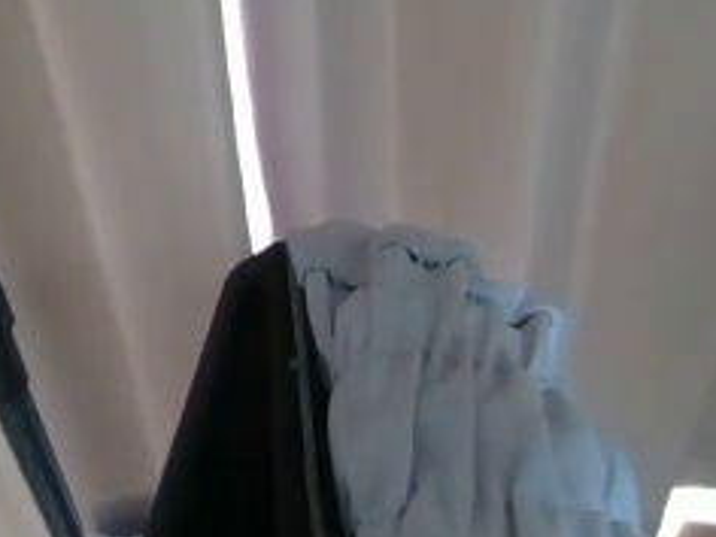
I'm checking: point [547, 113] further than 150 cm from the camera?
=> No.
I'm checking: point [286, 347] further than 5.3 cm from the camera?
=> Yes.
I'm checking: point [286, 374] further than 6 cm from the camera?
=> Yes.
I'm checking: point [74, 271] further than 200 cm from the camera?
=> No.
I'm checking: point [462, 186] further than 50 cm from the camera?
=> Yes.
I'm checking: point [332, 307] further than 20 cm from the camera?
=> No.
what depth is point [83, 341] at
Answer in cm.
=> About 78.6 cm.
distance point [332, 307] and point [74, 271]
Answer in cm.
=> About 66.0 cm.
